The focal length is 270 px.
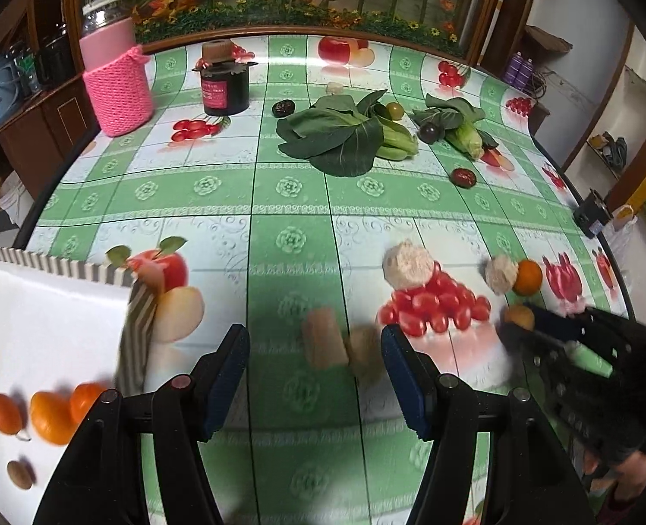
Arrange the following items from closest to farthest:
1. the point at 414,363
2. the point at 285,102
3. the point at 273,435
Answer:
the point at 414,363 < the point at 273,435 < the point at 285,102

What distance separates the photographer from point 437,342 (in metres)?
0.152

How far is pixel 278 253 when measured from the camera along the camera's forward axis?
0.171 meters

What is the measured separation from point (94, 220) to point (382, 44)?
0.450 m

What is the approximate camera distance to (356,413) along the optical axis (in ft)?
0.413

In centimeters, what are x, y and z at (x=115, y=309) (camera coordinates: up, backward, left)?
(-3.0, -12.8, 12.9)

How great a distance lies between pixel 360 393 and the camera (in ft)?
0.433

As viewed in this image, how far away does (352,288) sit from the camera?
0.165 metres

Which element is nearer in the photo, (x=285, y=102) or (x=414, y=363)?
(x=414, y=363)

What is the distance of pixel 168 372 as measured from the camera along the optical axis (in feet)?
0.397

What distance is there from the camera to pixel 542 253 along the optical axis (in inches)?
8.51

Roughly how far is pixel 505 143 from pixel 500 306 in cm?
35.2

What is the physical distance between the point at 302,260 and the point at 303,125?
0.142 m

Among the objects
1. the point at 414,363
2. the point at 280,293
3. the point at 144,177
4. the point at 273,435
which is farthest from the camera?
the point at 144,177

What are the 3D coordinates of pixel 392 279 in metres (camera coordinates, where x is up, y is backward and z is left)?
(-0.011, -0.165, -0.044)

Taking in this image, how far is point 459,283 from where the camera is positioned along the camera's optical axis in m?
0.178

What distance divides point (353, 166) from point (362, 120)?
0.162ft

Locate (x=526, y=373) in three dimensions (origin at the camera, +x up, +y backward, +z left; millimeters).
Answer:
(-85, -145, -155)

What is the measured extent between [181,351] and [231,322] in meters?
0.035

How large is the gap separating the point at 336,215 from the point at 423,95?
0.334 meters

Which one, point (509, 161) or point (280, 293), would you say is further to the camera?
point (509, 161)

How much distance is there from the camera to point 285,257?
6.70 inches

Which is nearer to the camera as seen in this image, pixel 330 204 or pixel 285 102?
pixel 330 204
